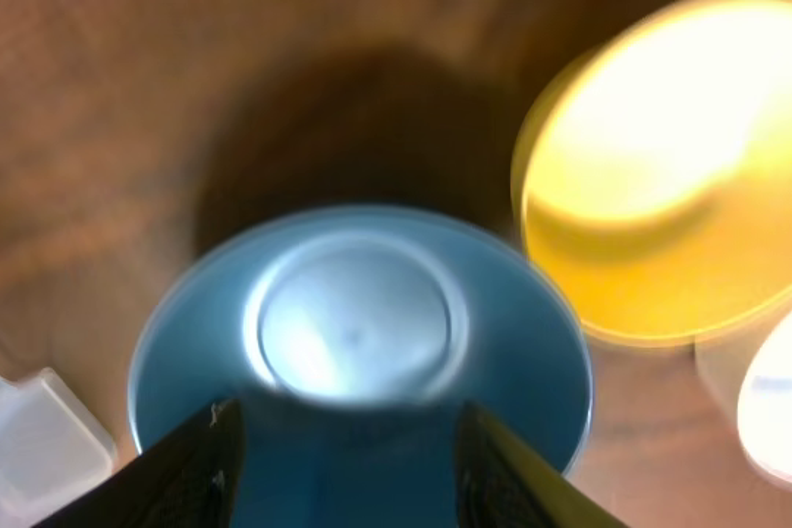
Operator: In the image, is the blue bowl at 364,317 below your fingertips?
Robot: nope
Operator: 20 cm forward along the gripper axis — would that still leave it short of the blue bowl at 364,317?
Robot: nope
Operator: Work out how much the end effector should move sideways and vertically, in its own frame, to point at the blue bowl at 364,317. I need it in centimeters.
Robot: right: 1.0 cm / down: 4.5 cm
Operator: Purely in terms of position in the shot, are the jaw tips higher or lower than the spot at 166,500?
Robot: higher
